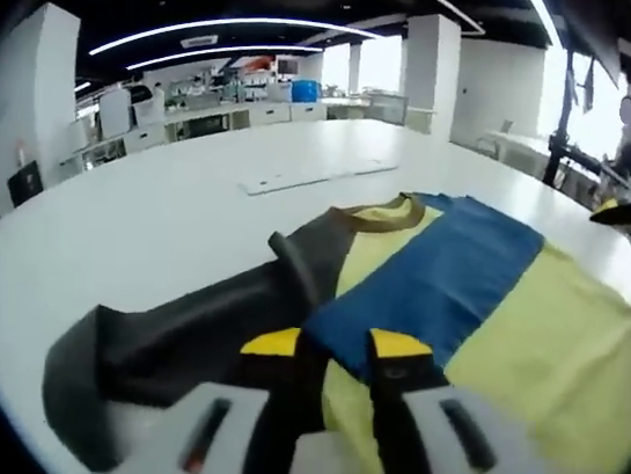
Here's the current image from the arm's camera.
Say which is nearer to the lens: the surface at x=381, y=37 or the surface at x=271, y=117. surface at x=271, y=117
What depth does the camera see the surface at x=505, y=108 at, in feet? Number only. 10.1
Work out how far the surface at x=263, y=79 is from the camera's viewpoint. Measure in feet. Number only. 16.5
is the surface at x=527, y=240 closer than 0.4 feet to the camera
(yes/no) no
Distance of the surface at x=513, y=307 from the lens, in feet? Number only. 0.5
How far is the surface at x=381, y=37 away from the surface at x=505, y=108, in feet? Number only. 11.6
